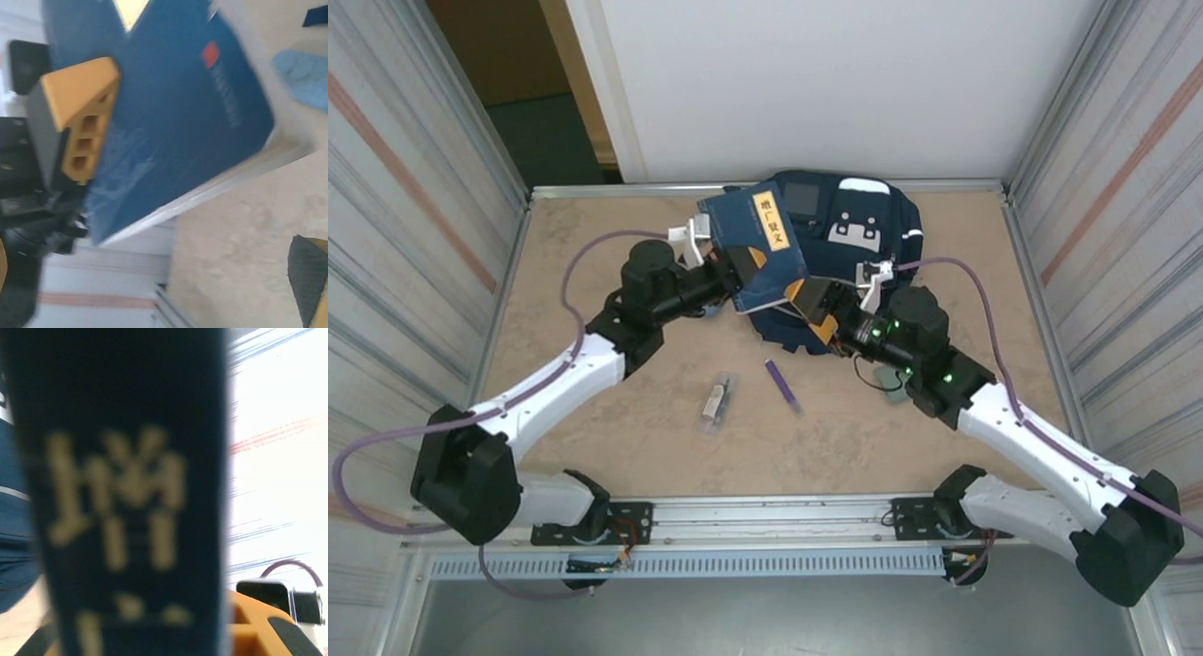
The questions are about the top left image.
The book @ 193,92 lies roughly 55 mm from the fingertips.
